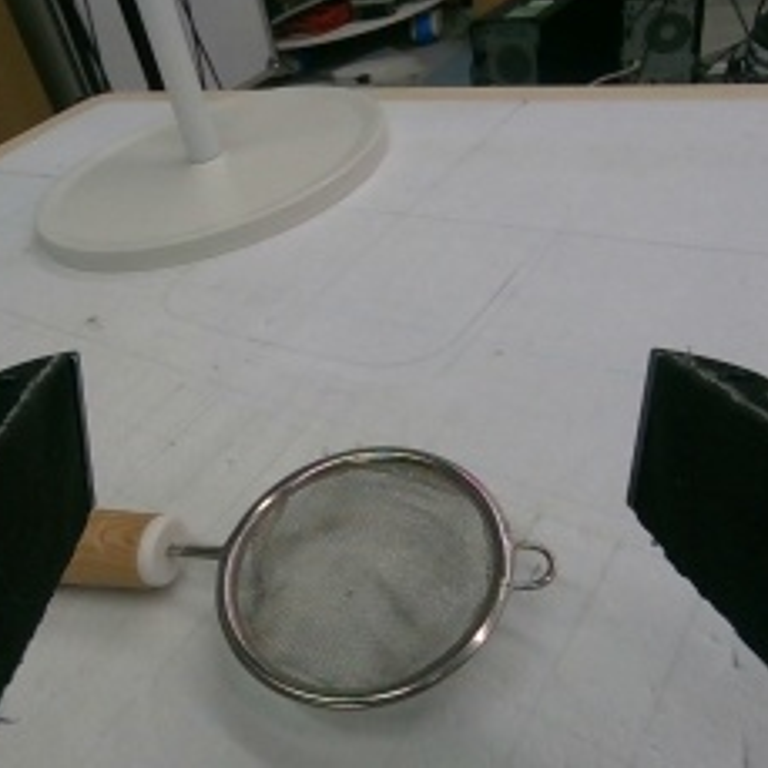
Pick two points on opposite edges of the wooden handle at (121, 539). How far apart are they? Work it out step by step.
Real span ≈ 1.9 cm
Endpoints: (118, 584), (123, 511)
Span in the image = √((123 − 118)² + (584 − 511)²) = 73 px
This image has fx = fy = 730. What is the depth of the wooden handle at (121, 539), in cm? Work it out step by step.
Depth = focal length × real span / span in the image = 730 × 1.9 / 73 = 19.0 cm
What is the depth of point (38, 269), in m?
0.39
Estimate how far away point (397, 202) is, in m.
0.34
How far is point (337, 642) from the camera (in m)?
0.17
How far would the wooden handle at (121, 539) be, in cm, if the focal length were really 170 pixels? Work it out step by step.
Depth = focal length × real span / span in the image = 170 × 1.9 / 73 = 4.4 cm
